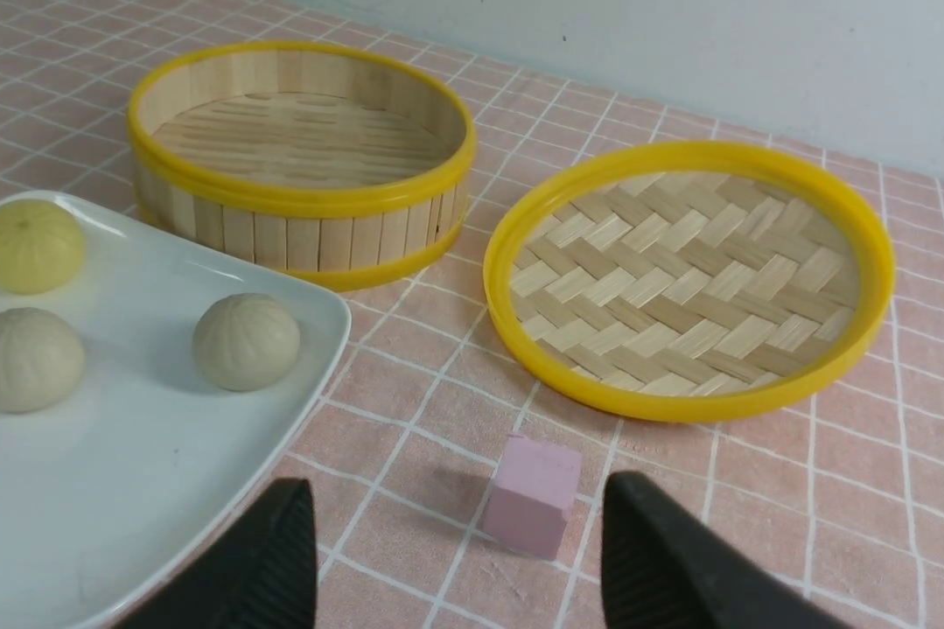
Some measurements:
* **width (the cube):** 0.03 m.
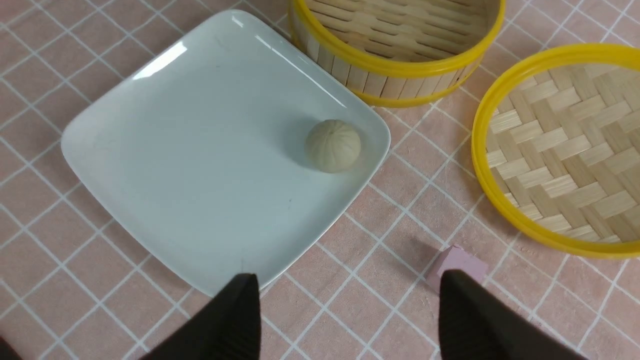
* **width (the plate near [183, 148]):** 0.24 m.
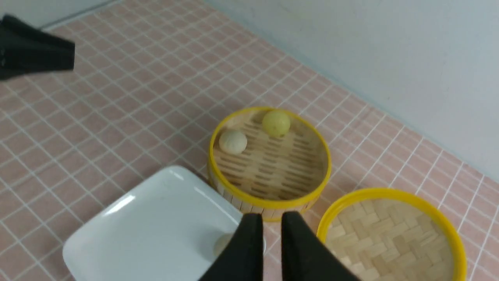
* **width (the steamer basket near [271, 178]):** 0.22 m.
